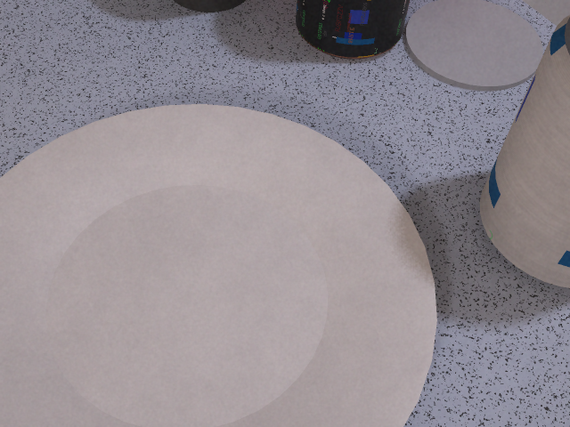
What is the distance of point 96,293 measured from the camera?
0.330 meters

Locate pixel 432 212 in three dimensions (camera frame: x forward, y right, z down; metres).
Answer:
(0.373, 0.082, -0.001)

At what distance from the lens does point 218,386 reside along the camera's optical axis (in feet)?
0.997

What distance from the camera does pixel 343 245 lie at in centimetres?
34.7

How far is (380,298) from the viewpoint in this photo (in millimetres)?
326

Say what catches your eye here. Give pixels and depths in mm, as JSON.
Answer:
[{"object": "coaster", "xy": [474, 44], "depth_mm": 455}]

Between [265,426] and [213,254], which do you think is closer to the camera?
[265,426]

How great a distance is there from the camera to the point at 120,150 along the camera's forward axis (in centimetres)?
37.4

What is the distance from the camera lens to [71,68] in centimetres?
43.0

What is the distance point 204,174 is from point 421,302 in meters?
0.138

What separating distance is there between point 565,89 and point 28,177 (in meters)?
0.265

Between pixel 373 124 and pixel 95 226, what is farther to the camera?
pixel 373 124

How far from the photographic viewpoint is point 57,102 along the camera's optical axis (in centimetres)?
41.1

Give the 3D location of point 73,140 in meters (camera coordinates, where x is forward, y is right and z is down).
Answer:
(0.372, -0.117, -0.040)

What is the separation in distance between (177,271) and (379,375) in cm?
11.2

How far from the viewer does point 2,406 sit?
28.6cm

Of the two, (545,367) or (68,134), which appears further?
(68,134)

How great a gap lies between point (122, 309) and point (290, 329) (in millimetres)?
82
